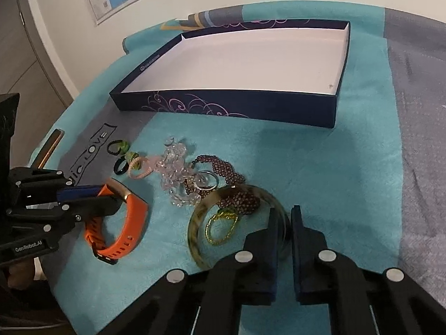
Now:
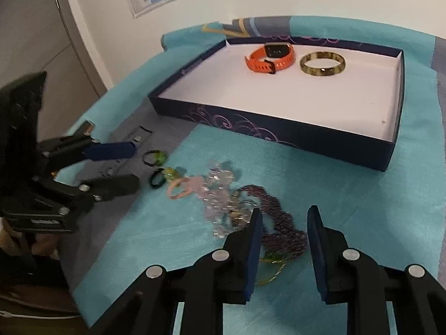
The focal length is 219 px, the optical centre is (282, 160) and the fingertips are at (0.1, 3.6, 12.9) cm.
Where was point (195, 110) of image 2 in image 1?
[153, 98]
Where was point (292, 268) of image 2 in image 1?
[247, 224]
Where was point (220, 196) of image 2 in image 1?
[176, 169]
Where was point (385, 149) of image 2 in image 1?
[330, 105]
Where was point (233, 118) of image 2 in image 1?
[187, 99]
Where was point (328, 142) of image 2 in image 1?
[275, 106]
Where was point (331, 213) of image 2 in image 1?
[281, 169]
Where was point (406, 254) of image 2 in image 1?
[363, 201]
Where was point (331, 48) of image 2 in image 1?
[280, 28]
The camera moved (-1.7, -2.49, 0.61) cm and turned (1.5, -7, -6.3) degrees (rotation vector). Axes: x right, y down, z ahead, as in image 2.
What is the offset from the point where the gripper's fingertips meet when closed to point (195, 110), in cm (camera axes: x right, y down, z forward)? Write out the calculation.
In image 1: (153, 98)
Lens distortion: too large to triangulate
Estimated depth ≈ 21.4 cm
Right of the camera ≈ -9.2 cm
Down from the camera ≈ -5.3 cm
From the fingertips = (right, down, depth) - fingertips = (-9.2, -5.3, 21.4) - (0.1, 3.6, 12.9) = (-9.3, -8.9, 8.5) cm
Between the fingers? no
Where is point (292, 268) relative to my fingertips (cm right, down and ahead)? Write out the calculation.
In image 1: (247, 224)
Lens distortion: too large to triangulate
Estimated depth ≈ 12.4 cm
Right of the camera ≈ 0.6 cm
Down from the camera ≈ 6.7 cm
From the fingertips = (right, down, depth) - fingertips = (0.6, 6.7, 12.4) - (0.1, 3.6, 12.9) = (0.5, 3.1, -0.5) cm
Between the fingers? no
